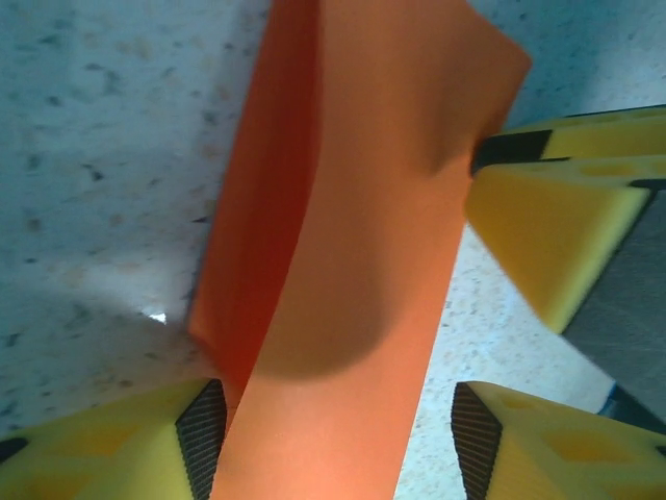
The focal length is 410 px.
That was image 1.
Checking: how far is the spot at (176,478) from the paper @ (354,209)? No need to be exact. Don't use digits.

seven centimetres

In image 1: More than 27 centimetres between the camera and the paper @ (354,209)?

no

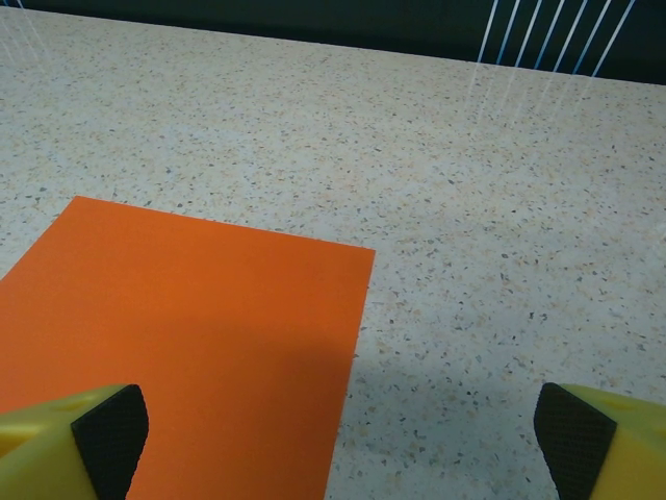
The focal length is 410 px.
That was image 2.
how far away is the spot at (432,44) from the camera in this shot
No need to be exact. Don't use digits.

forty centimetres

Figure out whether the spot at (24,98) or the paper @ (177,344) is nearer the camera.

the paper @ (177,344)

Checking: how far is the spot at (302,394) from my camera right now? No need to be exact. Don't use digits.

eighteen centimetres

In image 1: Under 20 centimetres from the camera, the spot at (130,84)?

yes

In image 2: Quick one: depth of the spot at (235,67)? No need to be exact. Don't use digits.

thirty-six centimetres

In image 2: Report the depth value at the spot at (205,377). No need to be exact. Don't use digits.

eighteen centimetres

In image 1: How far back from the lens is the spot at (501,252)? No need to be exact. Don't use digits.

ten centimetres

